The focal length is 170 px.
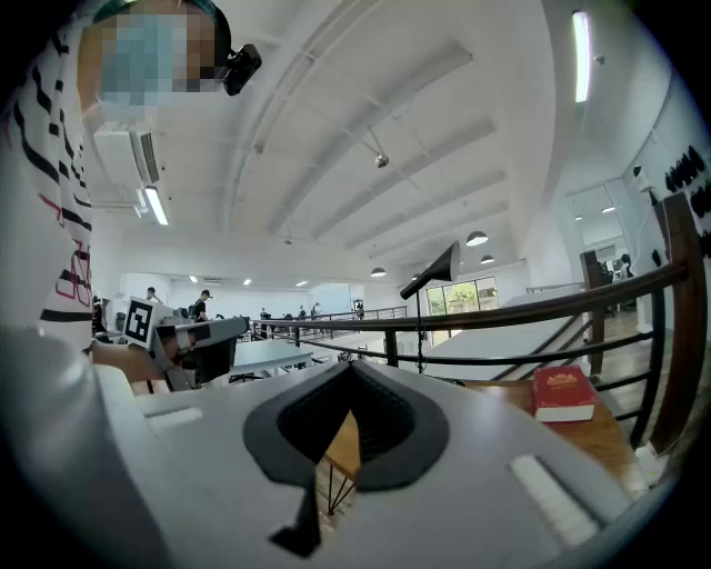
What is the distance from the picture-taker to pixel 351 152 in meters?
2.480

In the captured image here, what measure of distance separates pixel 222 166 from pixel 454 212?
17.742 feet

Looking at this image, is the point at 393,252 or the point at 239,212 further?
the point at 393,252

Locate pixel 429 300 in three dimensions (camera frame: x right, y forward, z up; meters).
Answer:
(2.804, 5.742, -0.784)

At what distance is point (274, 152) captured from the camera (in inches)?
88.50

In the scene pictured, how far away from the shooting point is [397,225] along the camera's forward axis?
15.225ft

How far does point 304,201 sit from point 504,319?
4.104 metres

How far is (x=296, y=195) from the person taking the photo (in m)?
3.422

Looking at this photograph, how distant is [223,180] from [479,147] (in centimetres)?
478.7

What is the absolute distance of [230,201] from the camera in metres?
2.974

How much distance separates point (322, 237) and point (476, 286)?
579.7cm

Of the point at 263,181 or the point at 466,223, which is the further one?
the point at 466,223

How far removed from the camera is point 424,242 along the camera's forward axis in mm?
5540

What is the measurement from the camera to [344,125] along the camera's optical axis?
78.58 inches

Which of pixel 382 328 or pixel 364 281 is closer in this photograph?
pixel 382 328

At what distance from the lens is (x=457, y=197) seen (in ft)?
11.344

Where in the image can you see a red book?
(564, 392)

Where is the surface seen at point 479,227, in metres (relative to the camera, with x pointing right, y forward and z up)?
(4.026, 4.448, 1.634)
